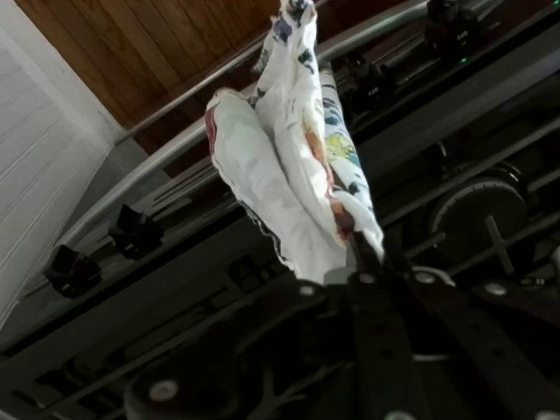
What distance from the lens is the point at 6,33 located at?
3.474ft

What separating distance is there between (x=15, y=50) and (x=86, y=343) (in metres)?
0.934

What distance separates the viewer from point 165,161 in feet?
1.796

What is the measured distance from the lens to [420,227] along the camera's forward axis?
0.446 meters

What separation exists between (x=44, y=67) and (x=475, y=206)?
1120 mm

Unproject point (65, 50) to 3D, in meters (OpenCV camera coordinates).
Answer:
(-0.594, -0.442, 1.210)

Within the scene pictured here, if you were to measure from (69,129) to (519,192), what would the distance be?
1030mm

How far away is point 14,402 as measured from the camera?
0.480 meters

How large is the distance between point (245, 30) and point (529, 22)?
977mm

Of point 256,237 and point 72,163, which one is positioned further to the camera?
point 72,163

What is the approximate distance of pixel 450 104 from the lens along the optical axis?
356 mm

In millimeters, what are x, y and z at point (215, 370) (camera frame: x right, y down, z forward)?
(-14, 34, 90)

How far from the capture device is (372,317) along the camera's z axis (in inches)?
3.97

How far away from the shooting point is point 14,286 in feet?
2.334

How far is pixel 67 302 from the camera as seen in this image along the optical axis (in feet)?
1.558

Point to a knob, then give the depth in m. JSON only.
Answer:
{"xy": [446, 25], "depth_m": 0.407}

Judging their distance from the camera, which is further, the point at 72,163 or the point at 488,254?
the point at 72,163

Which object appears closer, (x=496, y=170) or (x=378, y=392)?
(x=378, y=392)
